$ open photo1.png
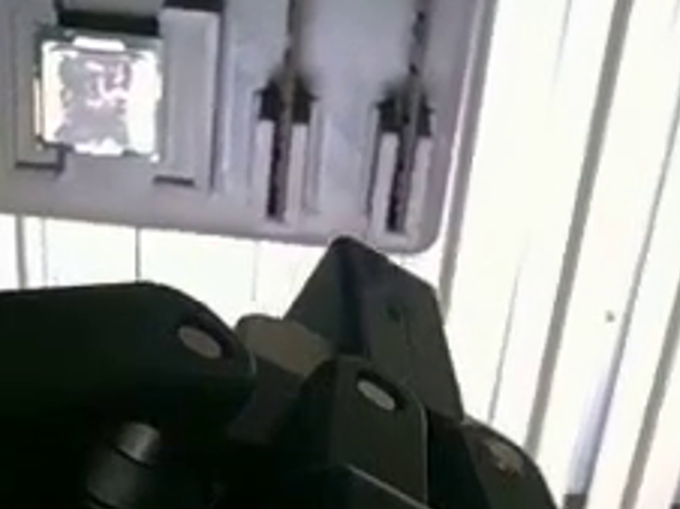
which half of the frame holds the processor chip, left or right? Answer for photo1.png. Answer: Left.
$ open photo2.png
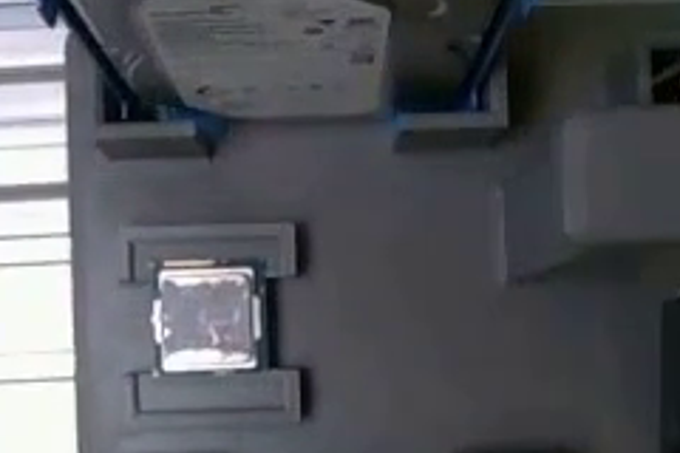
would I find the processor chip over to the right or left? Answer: Left.
